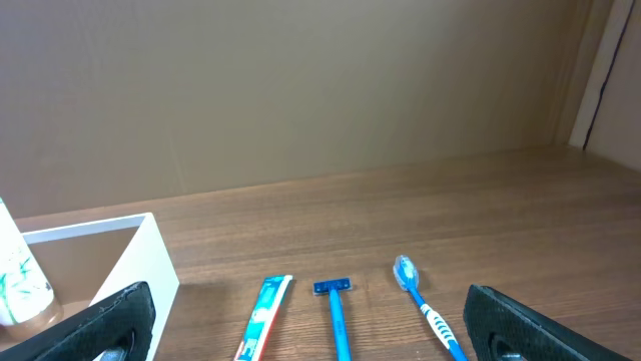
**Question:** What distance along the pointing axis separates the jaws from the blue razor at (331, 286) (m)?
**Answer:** approx. 0.200 m

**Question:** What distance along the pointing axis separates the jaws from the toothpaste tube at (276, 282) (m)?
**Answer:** approx. 0.210 m

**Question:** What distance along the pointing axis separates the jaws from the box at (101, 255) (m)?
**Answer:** approx. 0.220 m

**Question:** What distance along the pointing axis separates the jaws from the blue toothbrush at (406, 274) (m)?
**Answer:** approx. 0.198 m

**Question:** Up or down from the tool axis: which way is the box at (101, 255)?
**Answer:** down

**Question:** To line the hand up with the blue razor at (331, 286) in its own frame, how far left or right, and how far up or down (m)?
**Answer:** right: 0.013 m, down: 0.180 m

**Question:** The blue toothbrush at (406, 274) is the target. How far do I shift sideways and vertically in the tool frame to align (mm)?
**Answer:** right: 92 mm, down: 161 mm

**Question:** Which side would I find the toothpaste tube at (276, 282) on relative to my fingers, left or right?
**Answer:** left

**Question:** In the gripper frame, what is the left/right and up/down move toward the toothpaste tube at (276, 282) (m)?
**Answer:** left: 0.047 m, down: 0.183 m

